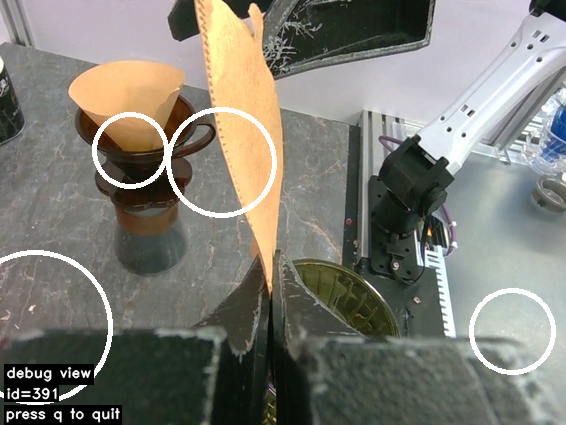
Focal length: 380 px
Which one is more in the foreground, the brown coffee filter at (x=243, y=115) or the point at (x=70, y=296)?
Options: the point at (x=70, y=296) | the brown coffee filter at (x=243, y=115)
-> the brown coffee filter at (x=243, y=115)
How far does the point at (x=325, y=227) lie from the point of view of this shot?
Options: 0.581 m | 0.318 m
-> 0.581 m
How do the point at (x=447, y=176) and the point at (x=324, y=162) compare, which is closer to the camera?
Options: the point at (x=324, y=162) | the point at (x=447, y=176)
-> the point at (x=447, y=176)
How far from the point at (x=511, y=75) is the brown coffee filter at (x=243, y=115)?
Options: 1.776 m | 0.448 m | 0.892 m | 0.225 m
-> 0.448 m
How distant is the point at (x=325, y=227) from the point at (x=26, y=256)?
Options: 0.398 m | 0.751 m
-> 0.398 m
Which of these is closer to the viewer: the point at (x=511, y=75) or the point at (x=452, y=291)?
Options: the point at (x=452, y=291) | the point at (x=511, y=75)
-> the point at (x=511, y=75)
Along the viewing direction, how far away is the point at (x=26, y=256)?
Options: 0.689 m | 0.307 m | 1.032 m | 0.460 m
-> 0.460 m
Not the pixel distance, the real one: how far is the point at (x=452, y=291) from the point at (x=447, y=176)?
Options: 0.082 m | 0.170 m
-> 0.170 m
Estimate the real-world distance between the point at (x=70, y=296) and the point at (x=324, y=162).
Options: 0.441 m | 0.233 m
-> 0.441 m
